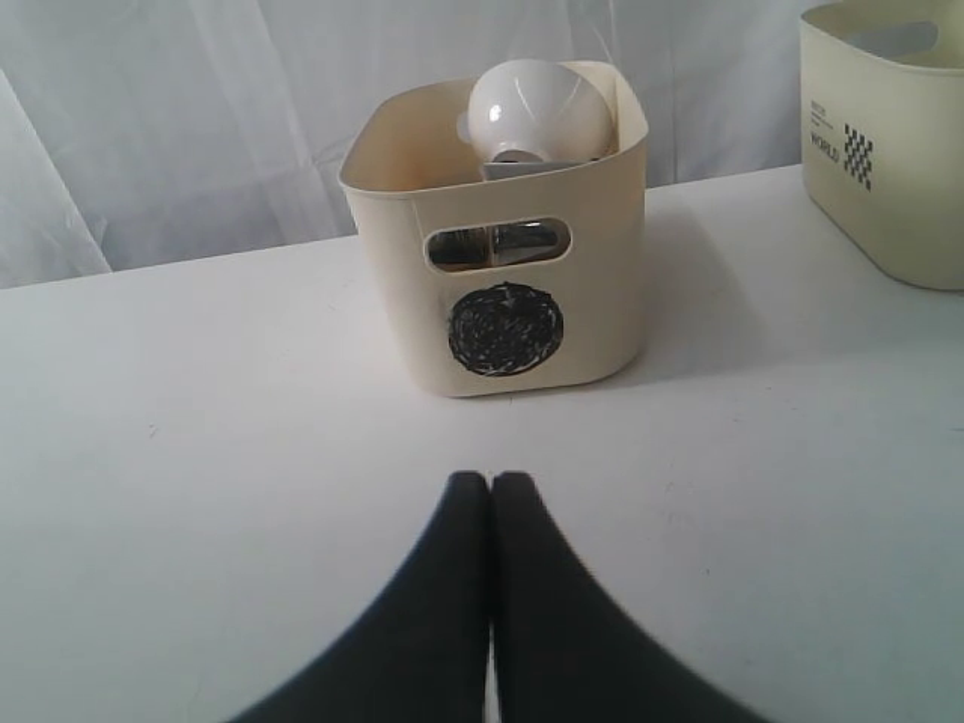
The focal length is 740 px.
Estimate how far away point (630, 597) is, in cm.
31.6
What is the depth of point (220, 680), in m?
0.31
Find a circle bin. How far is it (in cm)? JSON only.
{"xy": [536, 323], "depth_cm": 42.2}
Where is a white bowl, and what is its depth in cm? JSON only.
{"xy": [536, 112], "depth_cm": 50.7}
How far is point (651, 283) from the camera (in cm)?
55.2
